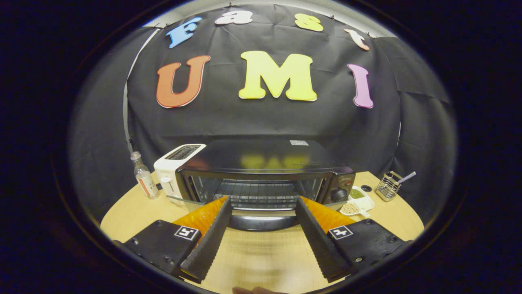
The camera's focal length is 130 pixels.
The surface at 287,188 and the oven at 265,173 differ in depth, and the closer of them is the oven at 265,173.
The camera is separated from the surface at 325,163 by 24 centimeters.
A straight line from the surface at 202,201 to the oven at 265,173 would be 18 centimeters long.
From where the picture was taken, the surface at 249,164 is about 23 centimeters away.
